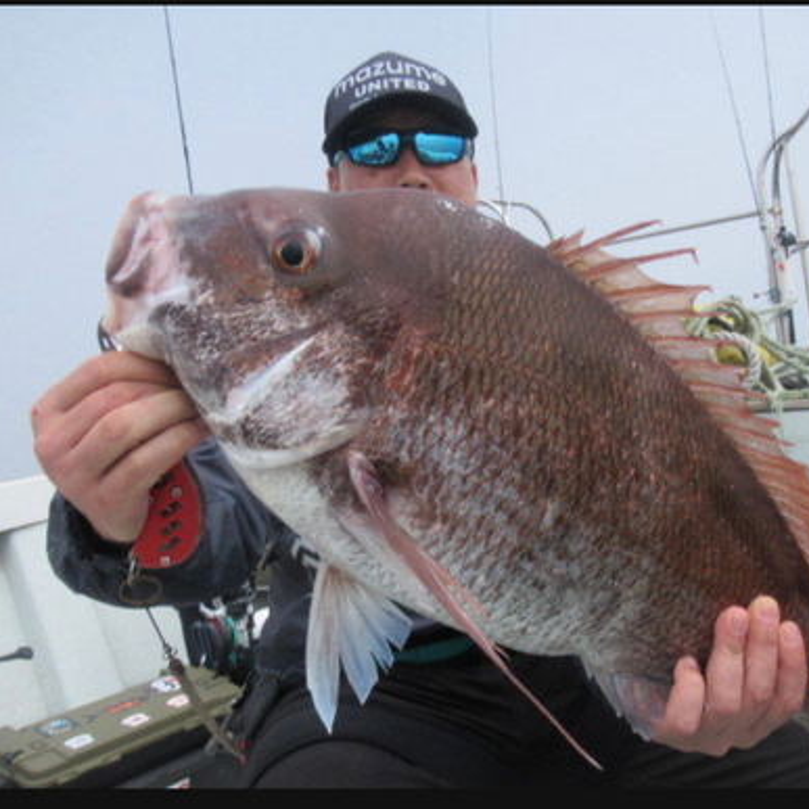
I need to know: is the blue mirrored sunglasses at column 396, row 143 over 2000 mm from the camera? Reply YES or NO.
NO
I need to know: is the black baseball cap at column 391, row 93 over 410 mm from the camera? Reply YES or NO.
YES
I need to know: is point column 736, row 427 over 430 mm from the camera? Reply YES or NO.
YES
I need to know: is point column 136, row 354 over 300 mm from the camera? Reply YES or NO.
YES
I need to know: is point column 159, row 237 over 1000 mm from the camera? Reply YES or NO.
NO
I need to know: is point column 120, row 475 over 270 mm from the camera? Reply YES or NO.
YES
